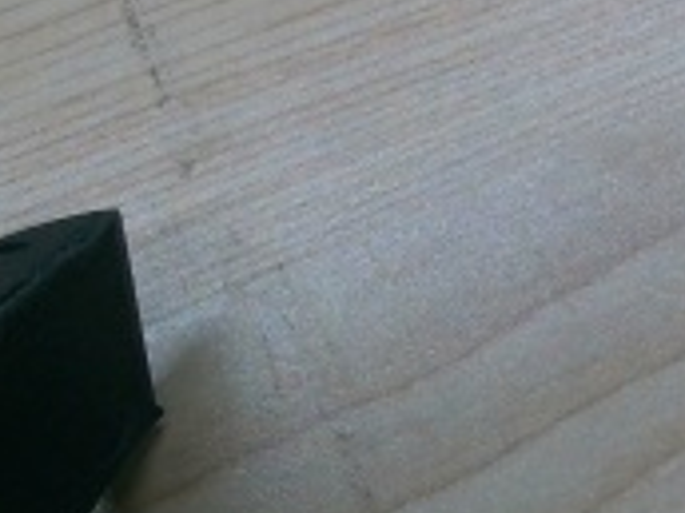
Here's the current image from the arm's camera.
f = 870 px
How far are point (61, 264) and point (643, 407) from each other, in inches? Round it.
2
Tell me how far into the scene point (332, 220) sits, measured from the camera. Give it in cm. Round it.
11
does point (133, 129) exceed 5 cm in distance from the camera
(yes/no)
Yes.
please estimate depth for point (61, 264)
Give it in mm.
78
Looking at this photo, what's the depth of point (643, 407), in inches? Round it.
4
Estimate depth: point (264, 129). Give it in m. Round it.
0.11
